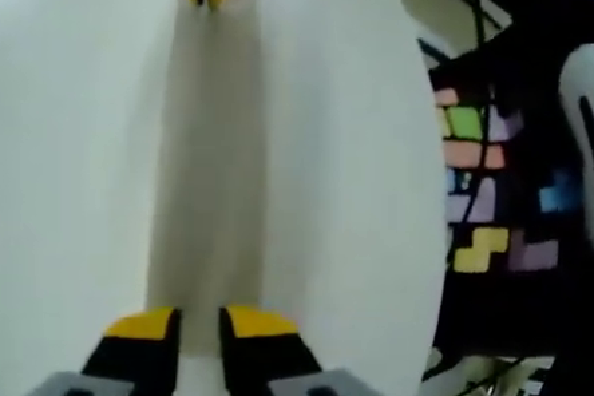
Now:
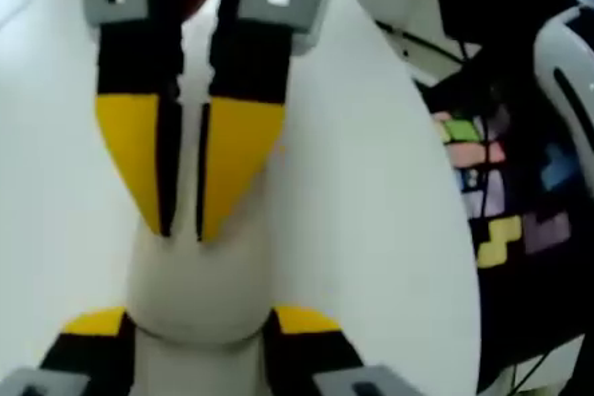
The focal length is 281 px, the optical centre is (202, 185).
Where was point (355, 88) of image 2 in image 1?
[357, 74]
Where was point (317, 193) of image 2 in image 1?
[295, 207]
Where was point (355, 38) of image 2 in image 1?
[366, 1]
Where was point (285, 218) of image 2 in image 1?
[261, 234]
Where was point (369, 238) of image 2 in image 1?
[339, 254]
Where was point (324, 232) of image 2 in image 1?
[296, 247]
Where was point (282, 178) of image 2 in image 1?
[263, 191]
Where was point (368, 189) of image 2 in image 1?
[349, 201]
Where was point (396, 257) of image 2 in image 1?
[362, 272]
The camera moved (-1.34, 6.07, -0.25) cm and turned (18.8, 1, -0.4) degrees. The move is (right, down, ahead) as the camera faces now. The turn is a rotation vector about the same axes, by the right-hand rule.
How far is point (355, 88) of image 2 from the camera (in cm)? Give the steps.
In image 1: (357, 74)
Lens distortion: too large to triangulate
Depth by eye ≈ 20.4 cm
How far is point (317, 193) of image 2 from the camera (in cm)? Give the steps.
In image 1: (295, 207)
Lens distortion: too large to triangulate
Depth by eye ≈ 15.2 cm
